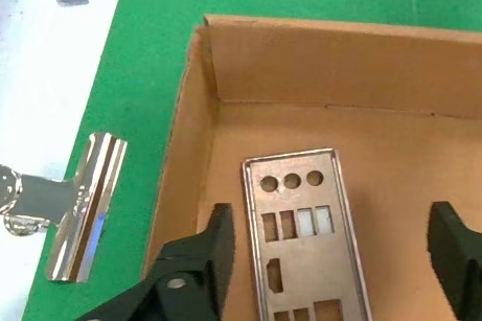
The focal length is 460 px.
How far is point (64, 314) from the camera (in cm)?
19.7
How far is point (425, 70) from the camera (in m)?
0.215
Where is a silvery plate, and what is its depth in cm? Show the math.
Position in the image: (306, 277)
Edge pixels: (256, 294), (364, 280)
Apparent span = √((364 - 256)² + (294 - 280)²) = 109 px
True span ≈ 4.9 cm
Depth = focal length · true span / apparent span = 460 · 4.9 / 109 = 20.7 cm
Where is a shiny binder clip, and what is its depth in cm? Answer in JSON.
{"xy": [50, 206], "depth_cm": 20.9}
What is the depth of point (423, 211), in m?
0.221
